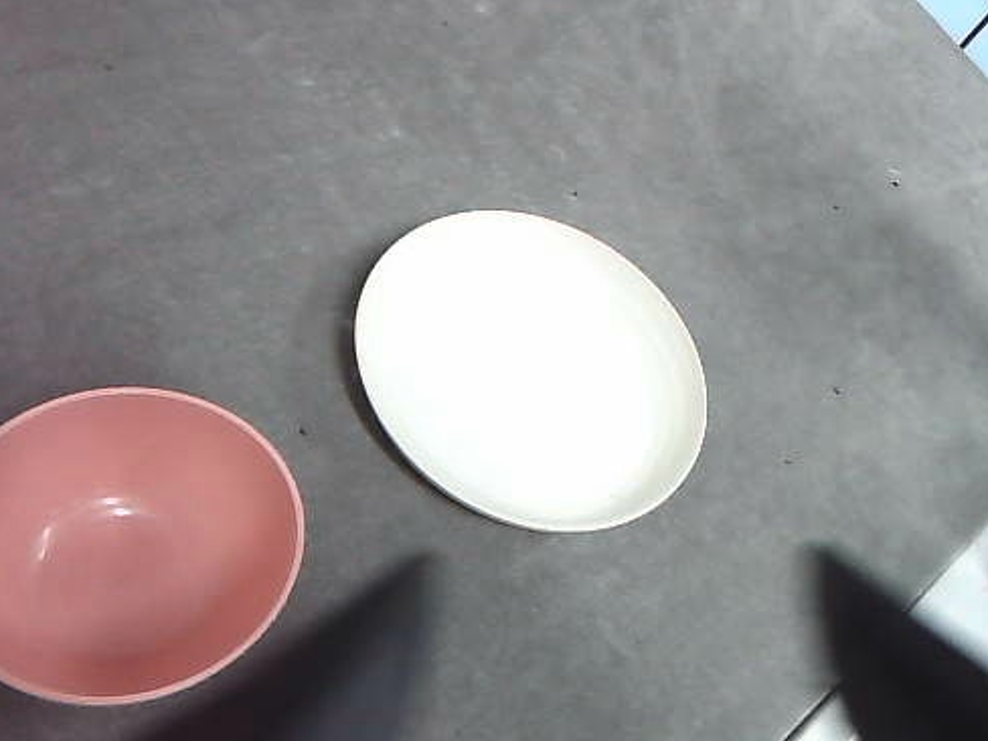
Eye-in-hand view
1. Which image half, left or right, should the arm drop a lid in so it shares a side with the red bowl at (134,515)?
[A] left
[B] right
A
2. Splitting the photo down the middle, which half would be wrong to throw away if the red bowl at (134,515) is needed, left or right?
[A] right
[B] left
B
